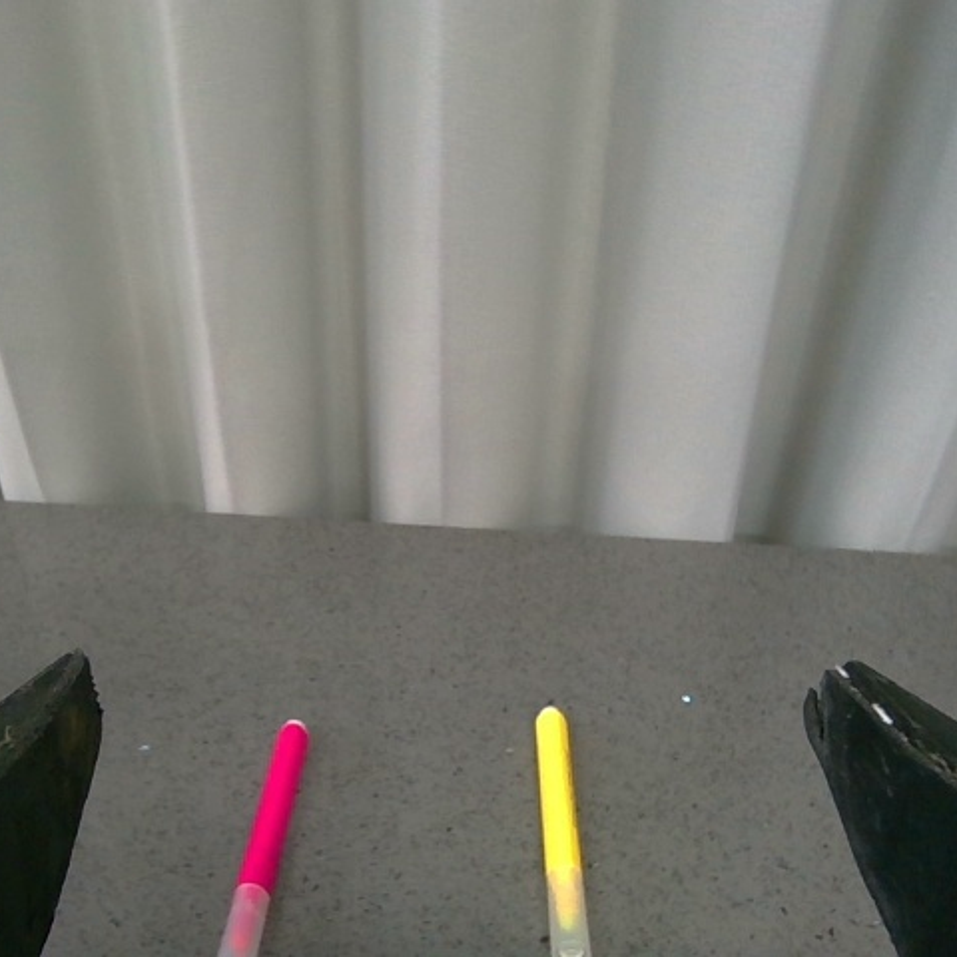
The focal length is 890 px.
Horizontally, the yellow marker seen at (567, 912) is offset from the gripper to the right.
The TCP, moving up or down in the tool frame to center on the yellow marker seen at (567, 912), needs to go 28.9 centimetres down.
The approach-axis offset between the TCP and the pink pen seen at (256, 882) is 18.7 centimetres.
Only counting the approach direction, the yellow marker seen at (567, 912) is forward of the fingertip plane by 17.5 centimetres.
In the plane perpendicular to the gripper's axis, the tool must move to align with the pink pen seen at (256, 882) by 6.3 centimetres left and 28.4 centimetres down.
